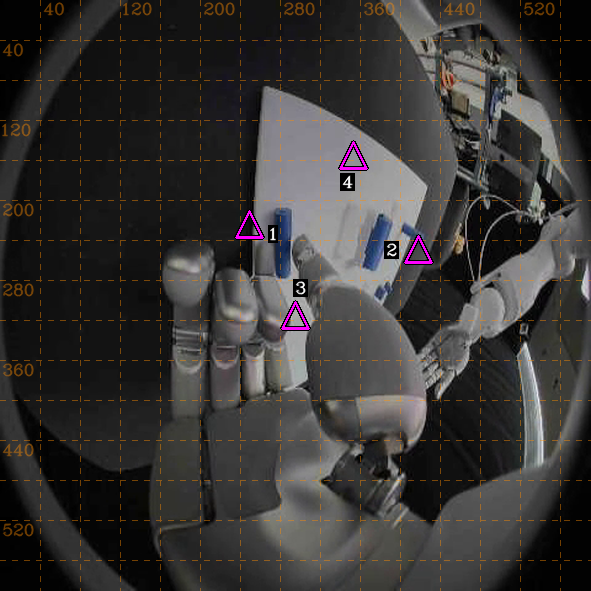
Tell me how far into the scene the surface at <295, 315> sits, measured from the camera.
~0.202 m
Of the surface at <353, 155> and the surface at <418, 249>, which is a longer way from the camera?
the surface at <418, 249>
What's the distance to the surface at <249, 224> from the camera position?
~0.124 m
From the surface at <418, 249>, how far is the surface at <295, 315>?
~0.487 m
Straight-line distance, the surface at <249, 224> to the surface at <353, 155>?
~0.114 m
